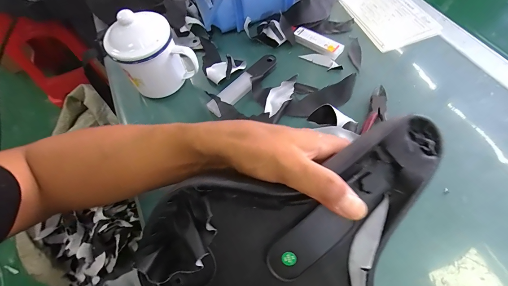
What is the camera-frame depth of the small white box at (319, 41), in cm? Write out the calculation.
Edges: (293, 32), (341, 53)
Actual span across the line of sight ≈ 8.2 cm
Apparent span = √((341 − 293)² + (53 − 32)²) = 52 px
Focal length ≈ 260 px
Depth = focal length × actual span ÷ apparent span = 260 × 8.2 ÷ 52 = 41.0 cm
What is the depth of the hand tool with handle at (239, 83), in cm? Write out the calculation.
Edges: (211, 112), (273, 55)
Actual span across the line of sight ≈ 12.3 cm
Apparent span = √((273 − 211)² + (112 − 55)²) = 84 px
Depth = focal length × actual span ÷ apparent span = 260 × 12.3 ÷ 84 = 38.1 cm
